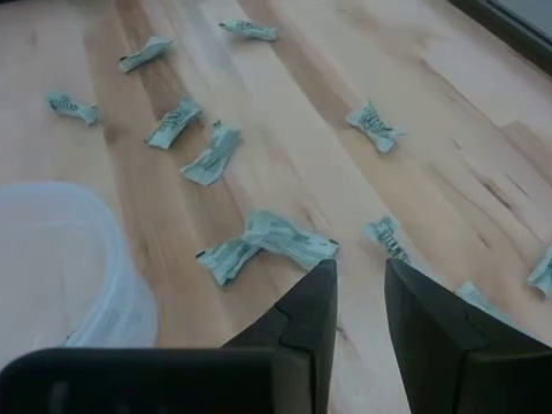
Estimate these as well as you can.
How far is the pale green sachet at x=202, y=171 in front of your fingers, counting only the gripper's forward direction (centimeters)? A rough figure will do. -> roughly 19 centimeters
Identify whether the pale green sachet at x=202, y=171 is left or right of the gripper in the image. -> left
